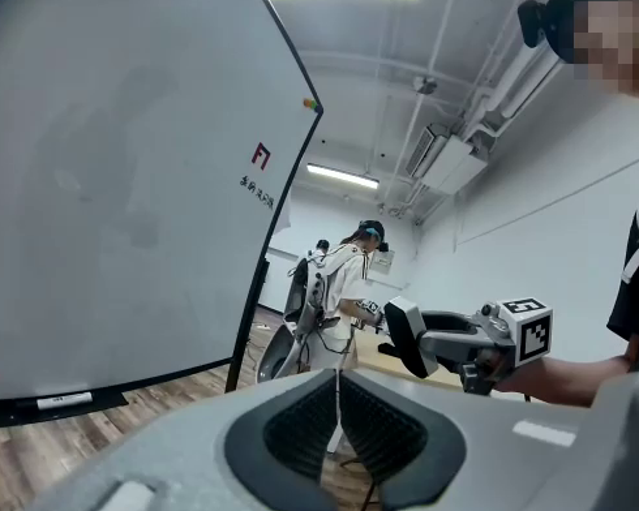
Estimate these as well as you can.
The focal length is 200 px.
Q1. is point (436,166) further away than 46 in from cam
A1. Yes.

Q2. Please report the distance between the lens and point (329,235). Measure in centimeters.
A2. Approximately 443.2 cm.

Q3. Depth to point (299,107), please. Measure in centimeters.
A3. Approximately 55.1 cm.

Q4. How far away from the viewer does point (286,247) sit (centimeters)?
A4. Approximately 454.9 cm.

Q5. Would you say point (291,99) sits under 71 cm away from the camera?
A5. Yes.

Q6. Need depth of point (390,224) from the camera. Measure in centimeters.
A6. Approximately 433.1 cm.

